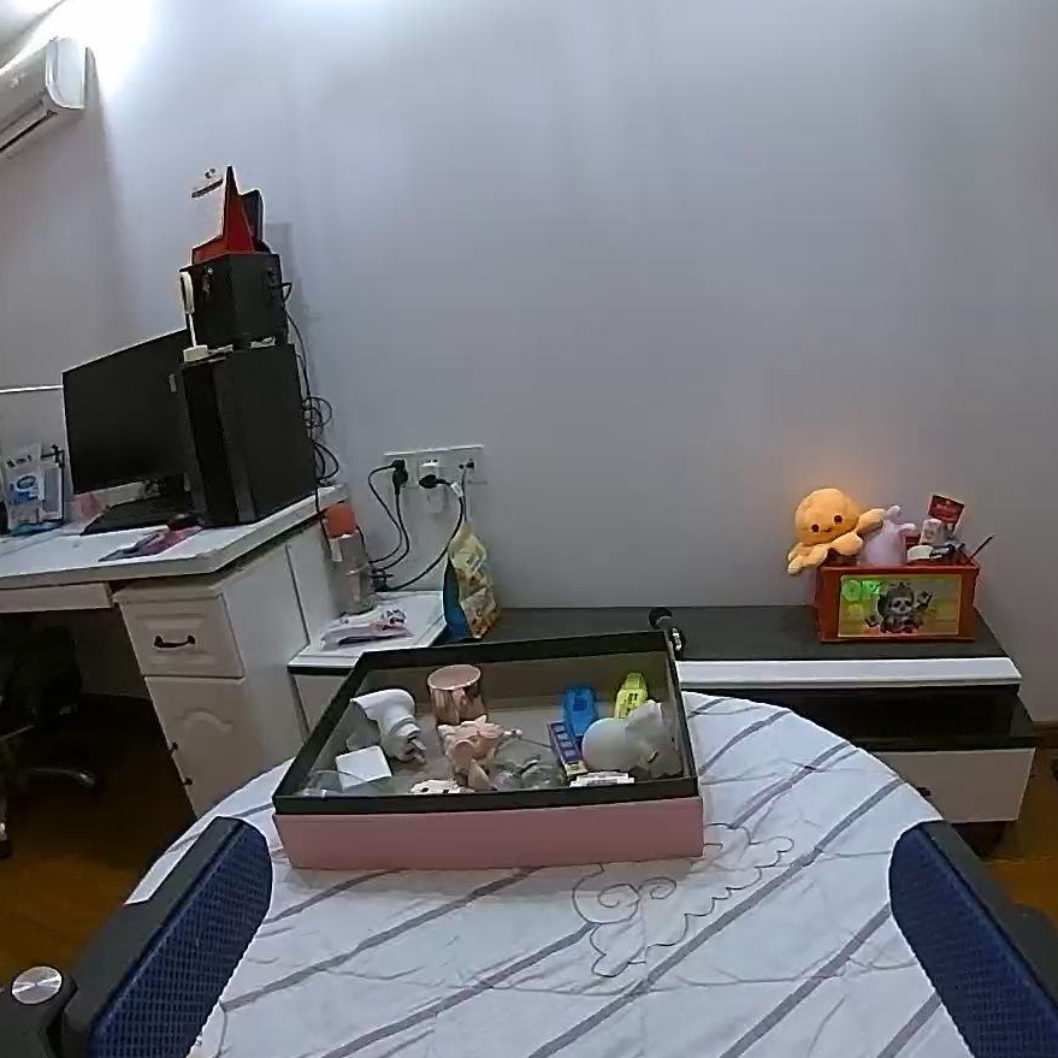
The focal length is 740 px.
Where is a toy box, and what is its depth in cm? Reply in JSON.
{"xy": [385, 821], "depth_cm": 44.8}
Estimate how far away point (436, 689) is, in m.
0.595
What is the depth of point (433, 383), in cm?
160.4
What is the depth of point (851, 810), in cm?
46.7
